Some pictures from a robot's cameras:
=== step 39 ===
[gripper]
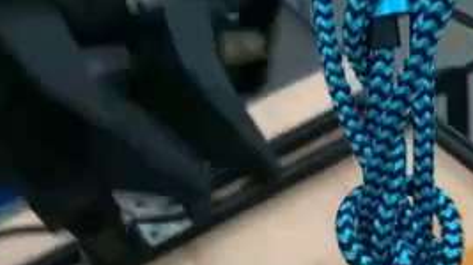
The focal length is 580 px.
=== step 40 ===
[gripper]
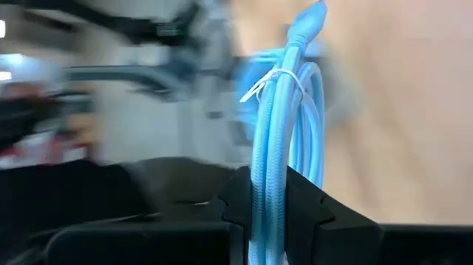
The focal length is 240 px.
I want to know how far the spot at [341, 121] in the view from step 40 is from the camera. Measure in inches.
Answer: 14.2
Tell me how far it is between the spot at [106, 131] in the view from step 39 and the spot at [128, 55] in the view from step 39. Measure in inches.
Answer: 2.3
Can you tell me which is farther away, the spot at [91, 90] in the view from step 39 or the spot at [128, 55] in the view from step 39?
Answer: spot at [128, 55] in the view from step 39
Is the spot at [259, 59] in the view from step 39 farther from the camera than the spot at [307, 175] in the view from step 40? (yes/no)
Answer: Yes
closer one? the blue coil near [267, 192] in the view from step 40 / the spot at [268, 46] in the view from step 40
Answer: blue coil near [267, 192] in the view from step 40
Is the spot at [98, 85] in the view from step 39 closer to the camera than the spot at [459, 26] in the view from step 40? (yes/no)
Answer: Yes
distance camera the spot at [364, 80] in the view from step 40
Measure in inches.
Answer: 13.3
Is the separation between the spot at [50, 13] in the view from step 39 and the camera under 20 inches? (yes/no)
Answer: Yes
